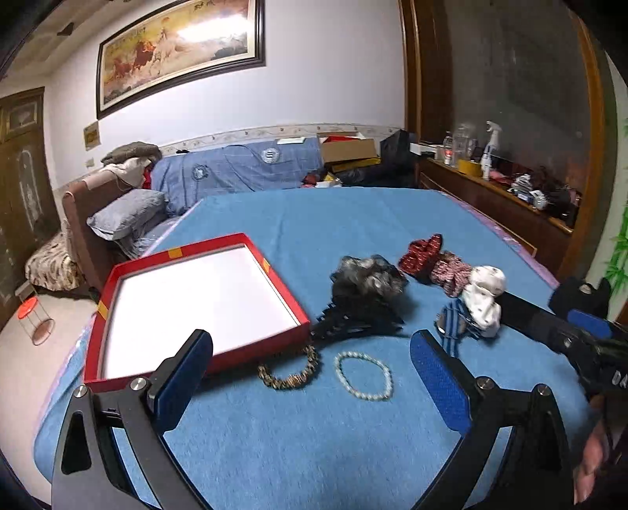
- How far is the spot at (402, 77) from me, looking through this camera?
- 1499 millimetres
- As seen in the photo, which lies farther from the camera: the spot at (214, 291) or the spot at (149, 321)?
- The spot at (214, 291)
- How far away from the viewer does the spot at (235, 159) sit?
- 1666 millimetres
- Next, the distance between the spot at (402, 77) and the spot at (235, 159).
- 1582 millimetres
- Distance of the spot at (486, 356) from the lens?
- 218 millimetres
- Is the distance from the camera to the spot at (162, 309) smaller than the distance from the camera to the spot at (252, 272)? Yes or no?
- Yes
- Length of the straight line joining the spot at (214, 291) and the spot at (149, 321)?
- 107 millimetres
